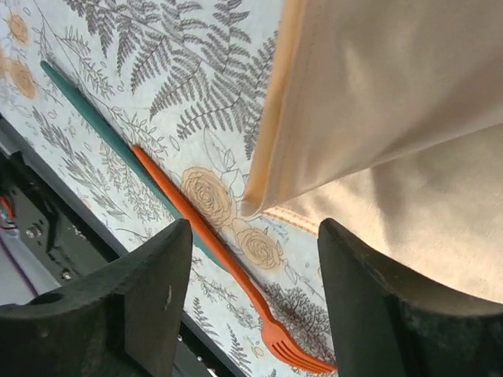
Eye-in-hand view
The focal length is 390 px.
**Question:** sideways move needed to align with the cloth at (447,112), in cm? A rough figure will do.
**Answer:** Right: 7 centimeters.

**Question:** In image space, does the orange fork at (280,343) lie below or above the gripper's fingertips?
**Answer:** Below.

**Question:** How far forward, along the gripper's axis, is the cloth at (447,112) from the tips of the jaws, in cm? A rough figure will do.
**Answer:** ~2 centimeters.

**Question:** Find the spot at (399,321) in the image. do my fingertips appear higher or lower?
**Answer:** Higher.

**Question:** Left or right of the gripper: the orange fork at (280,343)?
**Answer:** Right.

